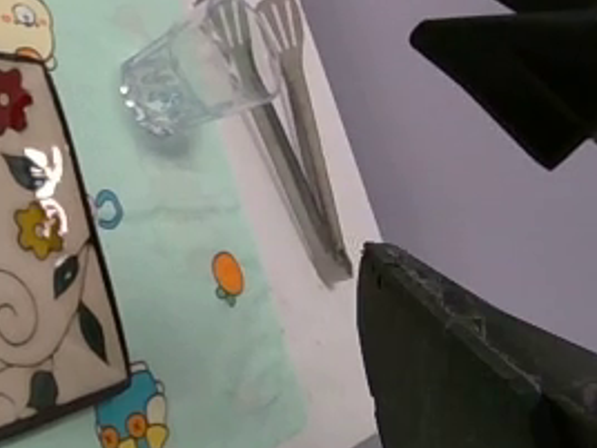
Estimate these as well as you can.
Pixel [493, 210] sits 91.4 cm from the camera.
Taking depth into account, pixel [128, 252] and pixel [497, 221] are 46.1 cm apart.
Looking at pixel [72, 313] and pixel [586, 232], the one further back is pixel [586, 232].
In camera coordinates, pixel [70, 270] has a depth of 50.1 cm.
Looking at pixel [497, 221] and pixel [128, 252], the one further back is pixel [497, 221].
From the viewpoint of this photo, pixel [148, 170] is 61.0 cm away.
